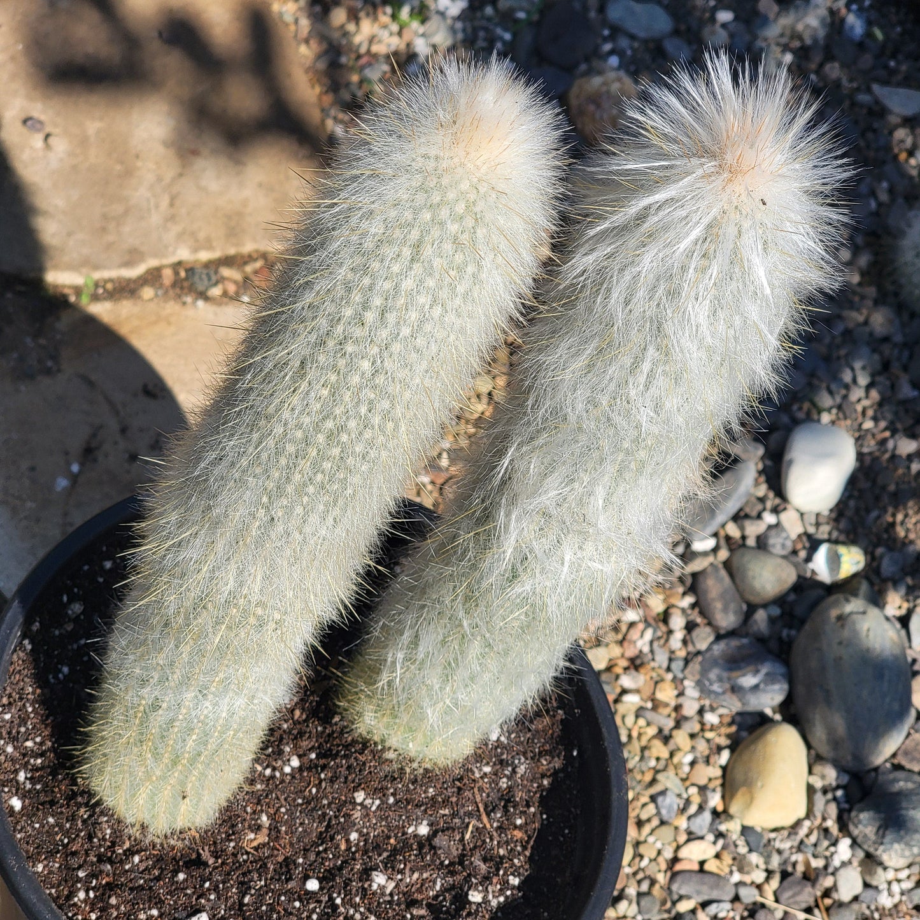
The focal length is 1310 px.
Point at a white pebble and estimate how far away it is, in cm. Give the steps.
Position in the image: (817, 465)
Edge pixels: (804, 510), (829, 425)
Apparent size = sqrt((829 - 804)^2 + (510 - 425)^2) = 89 px
Physical size: about 3.4 cm
Distance from the camera = focal length * physical size / apparent size = 1310 * 3.4 / 89 = 50.0 cm
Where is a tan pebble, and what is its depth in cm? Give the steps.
Position in the image: (768, 778)
Edge pixels: (757, 826), (780, 722)
Apparent size = sqrt((780 - 757)^2 + (826 - 722)^2) = 107 px
Physical size: about 3.6 cm
Distance from the camera = focal length * physical size / apparent size = 1310 * 3.6 / 107 = 44.1 cm
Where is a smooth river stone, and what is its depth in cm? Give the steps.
Position in the image: (852, 682)
Edge pixels: (839, 594), (863, 769)
Apparent size = sqrt((863 - 839)^2 + (769 - 594)^2) = 177 px
Physical size: about 6.2 cm
Distance from the camera = focal length * physical size / apparent size = 1310 * 6.2 / 177 = 45.9 cm
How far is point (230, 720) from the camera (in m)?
0.348
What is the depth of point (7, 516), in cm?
46.4
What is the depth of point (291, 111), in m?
0.566
